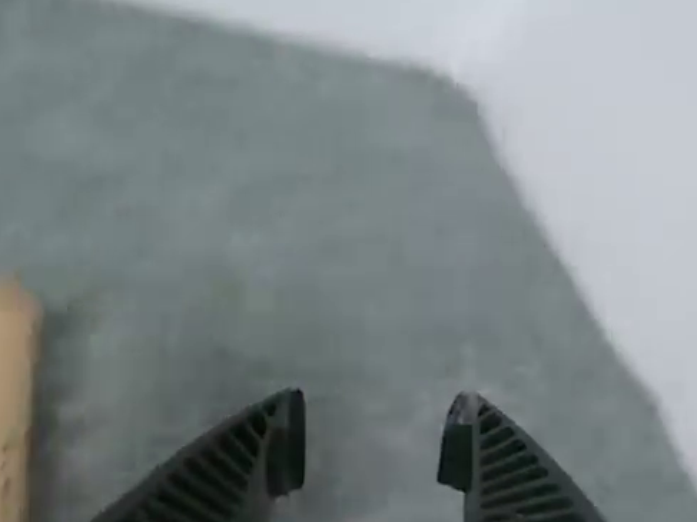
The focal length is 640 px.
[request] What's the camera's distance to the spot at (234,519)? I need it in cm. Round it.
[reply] 9
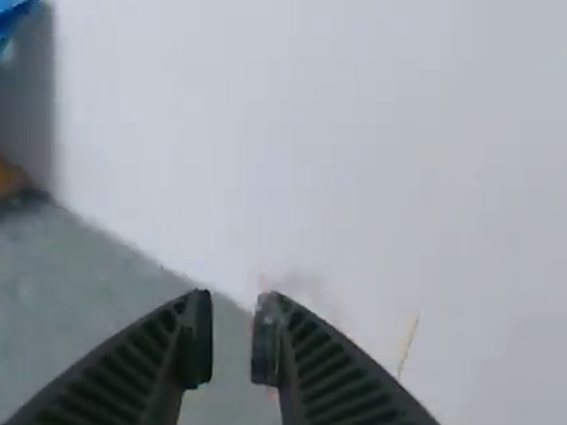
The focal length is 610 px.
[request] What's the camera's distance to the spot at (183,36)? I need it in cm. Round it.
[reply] 38
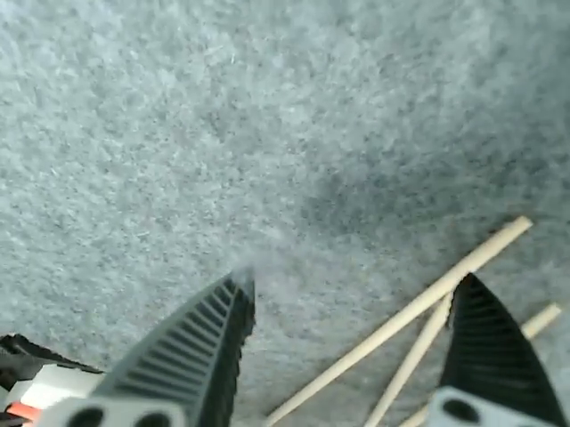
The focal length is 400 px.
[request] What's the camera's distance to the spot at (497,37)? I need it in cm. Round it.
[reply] 10
